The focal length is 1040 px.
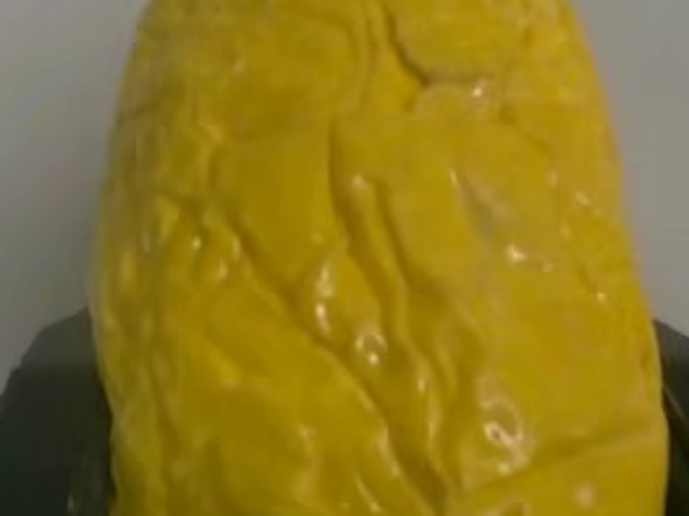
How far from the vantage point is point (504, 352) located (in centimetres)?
6.3

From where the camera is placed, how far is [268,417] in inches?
2.40

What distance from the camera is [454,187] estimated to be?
0.217ft

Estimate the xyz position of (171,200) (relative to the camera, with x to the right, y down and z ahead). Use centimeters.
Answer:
(-1.2, -0.4, 6.8)

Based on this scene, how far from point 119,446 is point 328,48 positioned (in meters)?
0.03

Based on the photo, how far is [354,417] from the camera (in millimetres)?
61

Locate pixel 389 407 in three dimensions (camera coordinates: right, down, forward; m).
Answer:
(0.002, 0.009, 0.061)

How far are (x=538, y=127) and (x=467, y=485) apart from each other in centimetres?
2.5

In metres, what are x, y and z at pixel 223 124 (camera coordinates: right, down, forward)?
(-0.008, -0.009, 0.069)

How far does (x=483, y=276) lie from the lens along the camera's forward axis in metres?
0.06

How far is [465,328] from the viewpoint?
2.47 inches

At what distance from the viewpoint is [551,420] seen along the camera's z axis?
0.06 meters

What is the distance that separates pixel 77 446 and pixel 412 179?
0.03m

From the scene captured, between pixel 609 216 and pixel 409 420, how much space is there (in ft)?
0.07

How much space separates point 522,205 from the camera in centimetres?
6.8

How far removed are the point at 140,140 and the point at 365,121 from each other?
0.056 ft

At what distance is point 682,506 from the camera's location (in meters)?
0.07
